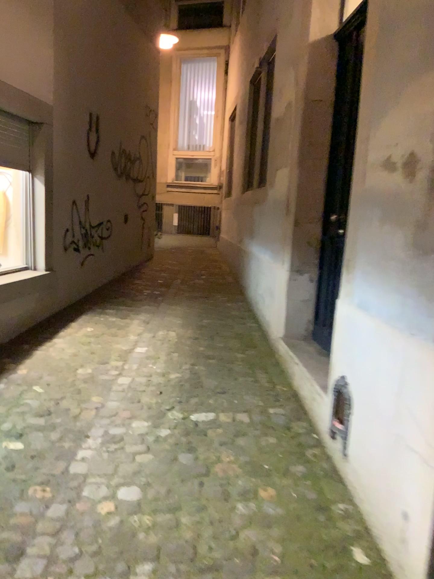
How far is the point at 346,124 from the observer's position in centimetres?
308

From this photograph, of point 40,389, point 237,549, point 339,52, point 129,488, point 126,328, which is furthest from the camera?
point 126,328

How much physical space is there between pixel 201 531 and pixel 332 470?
70 cm

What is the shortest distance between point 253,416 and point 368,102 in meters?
1.63

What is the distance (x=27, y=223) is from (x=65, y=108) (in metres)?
0.99

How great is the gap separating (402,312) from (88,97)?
12.3ft

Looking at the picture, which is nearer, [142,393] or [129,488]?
[129,488]

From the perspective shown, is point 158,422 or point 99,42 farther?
point 99,42

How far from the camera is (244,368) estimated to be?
127 inches

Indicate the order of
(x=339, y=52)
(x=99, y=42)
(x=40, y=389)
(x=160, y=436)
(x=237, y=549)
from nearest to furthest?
(x=237, y=549) < (x=160, y=436) < (x=40, y=389) < (x=339, y=52) < (x=99, y=42)

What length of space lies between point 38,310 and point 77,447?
68.8 inches

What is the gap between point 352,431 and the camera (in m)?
2.06

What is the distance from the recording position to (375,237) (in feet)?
6.29

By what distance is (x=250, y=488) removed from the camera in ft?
6.45

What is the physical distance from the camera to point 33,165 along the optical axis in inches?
145

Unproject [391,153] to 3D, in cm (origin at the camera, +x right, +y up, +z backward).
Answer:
(65, 48, -177)

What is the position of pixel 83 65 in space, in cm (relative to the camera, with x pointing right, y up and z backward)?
(-117, 193, -425)

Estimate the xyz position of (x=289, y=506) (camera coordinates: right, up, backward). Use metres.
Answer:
(0.29, -0.87, -1.87)

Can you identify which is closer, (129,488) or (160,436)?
(129,488)

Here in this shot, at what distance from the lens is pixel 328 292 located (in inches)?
126

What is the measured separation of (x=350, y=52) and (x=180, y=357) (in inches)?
89.3

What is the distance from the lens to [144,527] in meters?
1.73

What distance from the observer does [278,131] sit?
4535 mm
